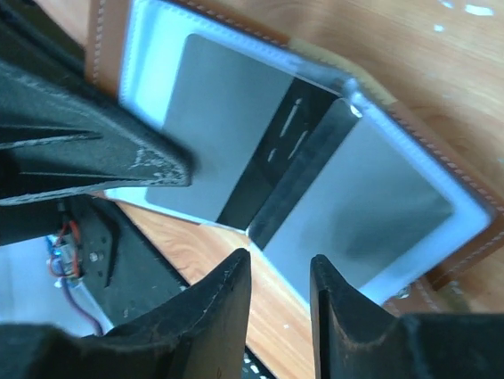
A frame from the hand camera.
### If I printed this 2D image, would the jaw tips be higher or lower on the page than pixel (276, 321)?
higher

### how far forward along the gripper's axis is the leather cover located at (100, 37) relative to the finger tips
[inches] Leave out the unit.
1.3

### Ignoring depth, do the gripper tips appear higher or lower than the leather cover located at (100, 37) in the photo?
lower

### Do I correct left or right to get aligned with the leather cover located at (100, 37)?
left

